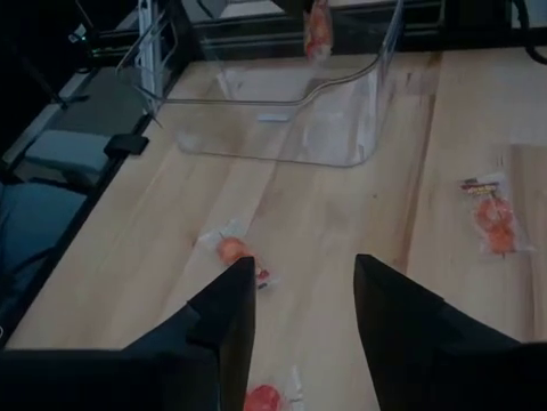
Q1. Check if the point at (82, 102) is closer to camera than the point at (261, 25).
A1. nope

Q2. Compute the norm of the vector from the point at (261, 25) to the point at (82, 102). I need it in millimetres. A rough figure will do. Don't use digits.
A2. two thousand one hundred ninety-five millimetres

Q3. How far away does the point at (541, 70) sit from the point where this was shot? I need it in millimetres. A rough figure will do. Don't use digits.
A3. three hundred fifty-two millimetres

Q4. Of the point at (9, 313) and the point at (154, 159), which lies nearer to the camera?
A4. the point at (9, 313)

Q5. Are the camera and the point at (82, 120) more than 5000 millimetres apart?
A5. nope

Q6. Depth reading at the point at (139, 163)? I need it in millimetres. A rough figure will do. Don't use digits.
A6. four hundred thirty-seven millimetres

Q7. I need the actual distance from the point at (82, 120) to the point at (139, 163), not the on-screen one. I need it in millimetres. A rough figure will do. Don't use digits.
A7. two thousand forty-two millimetres

